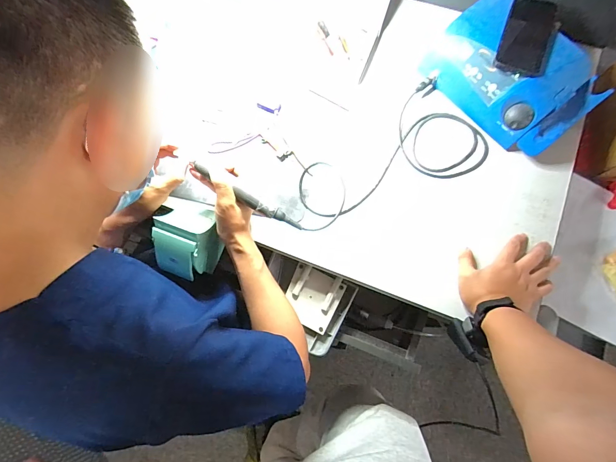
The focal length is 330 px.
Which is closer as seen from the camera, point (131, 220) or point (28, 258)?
point (28, 258)

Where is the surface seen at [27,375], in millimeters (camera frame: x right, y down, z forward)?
(-240, 124, 261)

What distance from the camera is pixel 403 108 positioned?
2.070ft

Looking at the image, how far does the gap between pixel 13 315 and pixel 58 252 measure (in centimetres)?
6.1

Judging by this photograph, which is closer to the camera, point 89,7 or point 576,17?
point 89,7

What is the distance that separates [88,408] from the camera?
27.3cm

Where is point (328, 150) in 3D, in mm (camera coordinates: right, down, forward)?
(36, -145, 603)

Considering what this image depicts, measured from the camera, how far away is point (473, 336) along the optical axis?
477 mm

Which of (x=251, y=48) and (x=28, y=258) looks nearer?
(x=28, y=258)

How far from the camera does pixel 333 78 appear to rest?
652 millimetres

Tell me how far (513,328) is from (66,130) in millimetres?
503

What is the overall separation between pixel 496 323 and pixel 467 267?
0.365 feet

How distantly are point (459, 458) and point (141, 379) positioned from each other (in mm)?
1440

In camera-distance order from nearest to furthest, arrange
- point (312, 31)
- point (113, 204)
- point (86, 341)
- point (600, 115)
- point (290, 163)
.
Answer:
1. point (86, 341)
2. point (113, 204)
3. point (290, 163)
4. point (312, 31)
5. point (600, 115)

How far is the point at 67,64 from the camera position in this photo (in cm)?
23.3

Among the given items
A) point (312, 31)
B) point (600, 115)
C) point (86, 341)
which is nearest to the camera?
point (86, 341)

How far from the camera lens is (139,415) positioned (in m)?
0.298

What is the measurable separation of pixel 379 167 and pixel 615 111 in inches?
20.80

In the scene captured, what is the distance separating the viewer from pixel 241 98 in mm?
635

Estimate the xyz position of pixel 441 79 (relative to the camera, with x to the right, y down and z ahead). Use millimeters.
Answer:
(249, -283, 640)

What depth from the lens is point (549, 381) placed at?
30.0cm

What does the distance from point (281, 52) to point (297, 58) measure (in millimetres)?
34

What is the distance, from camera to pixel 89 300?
29.2 cm
